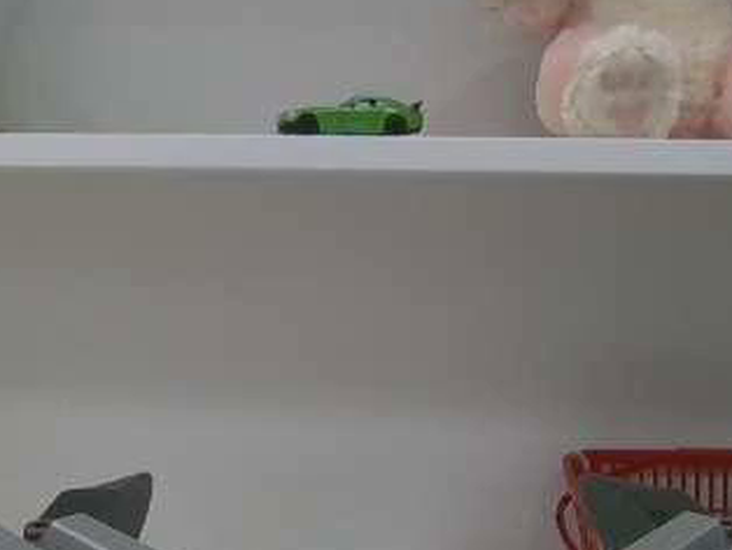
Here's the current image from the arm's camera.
Judging by depth only, is the spot at pixel (430,157) nearer to the viewer than the spot at pixel (546,434)? Answer: Yes
the depth at the spot at pixel (581,57) (inches)? Digits only. Answer: 19.9
From the camera, how far is the spot at pixel (392,462) (inches)? Digits only. Answer: 29.5
What's the distance to the spot at pixel (719,64) from the camera position (inches)? Digits only. Answer: 22.3
